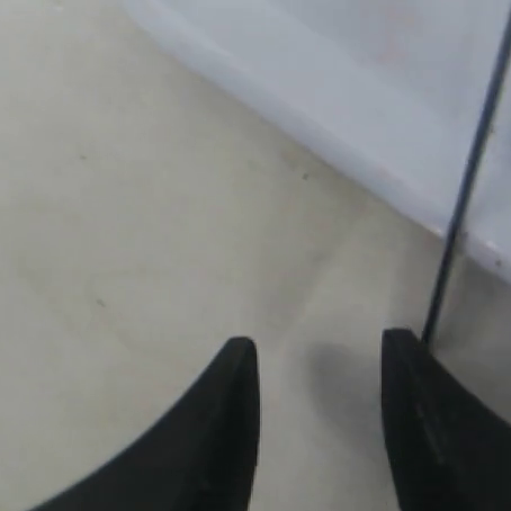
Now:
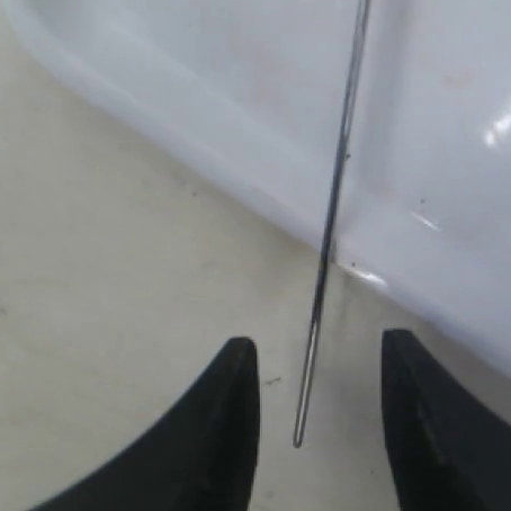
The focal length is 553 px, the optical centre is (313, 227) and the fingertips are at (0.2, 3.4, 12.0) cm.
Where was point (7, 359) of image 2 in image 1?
[104, 355]
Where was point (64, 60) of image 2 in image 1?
[166, 21]
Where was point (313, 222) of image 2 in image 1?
[442, 208]
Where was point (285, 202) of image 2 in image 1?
[410, 185]
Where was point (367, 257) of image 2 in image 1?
[507, 252]
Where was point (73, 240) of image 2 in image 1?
[172, 228]
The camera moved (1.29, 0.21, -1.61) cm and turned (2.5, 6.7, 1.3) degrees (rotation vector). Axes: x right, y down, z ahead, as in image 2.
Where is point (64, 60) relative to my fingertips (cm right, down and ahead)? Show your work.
In image 1: (166, 21)
Lens distortion: small
Corrected for the turn = (166, 21) rotated by (-2.5, -6.7, -1.3) degrees = (93, 45)
Disparity in x = 93 - 64 = 29 px
Pixels from centre = 93 - 313 = -220 px
Depth = (focal length * move right - pixels from centre * move ahead) / disparity = (553 * 1.29 - (-220) * (-1.61)) / 29 = (713.37 - 354.2) / 29 = 359.17 / 29 = 12.4 cm
Right of the camera = (x - centre x) * depth / focal length = (64 - 313) * 12.4 / 553 = -5.6 cm
Down from the camera = (y - centre y) * depth / focal length = (60 - 227) * 12.4 / 553 = -3.7 cm
From the fingertips = (right, down, depth) - fingertips = (-5.6, -3.7, 12.4) - (0.2, 3.4, 12.0) = (-5.8, -7.1, 0.4) cm
Between the fingers? no
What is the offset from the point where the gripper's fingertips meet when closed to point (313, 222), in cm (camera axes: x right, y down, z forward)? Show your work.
In image 1: (442, 208)
Lens distortion: small
Corrected for the turn = (442, 208) rotated by (-2.5, -6.7, -1.3) degrees = (375, 230)
Disparity in x = 375 - 313 = 62 px
Pixels from centre = 375 - 313 = 62 px
Depth = (focal length * move right - pixels from centre * move ahead) / disparity = (553 * 1.29 - 62 * (-1.61)) / 62 = (713.37 - (-99.82)) / 62 = 813.19 / 62 = 13.1 cm
Right of the camera = (x - centre x) * depth / focal length = (313 - 313) * 13.1 / 553 = 0.0 cm
Down from the camera = (y - centre y) * depth / focal length = (222 - 227) * 13.1 / 553 = -0.1 cm
From the fingertips = (right, down, depth) - fingertips = (0.0, -0.1, 13.1) - (0.2, 3.4, 12.0) = (-0.2, -3.5, 1.1) cm
Between the fingers? no
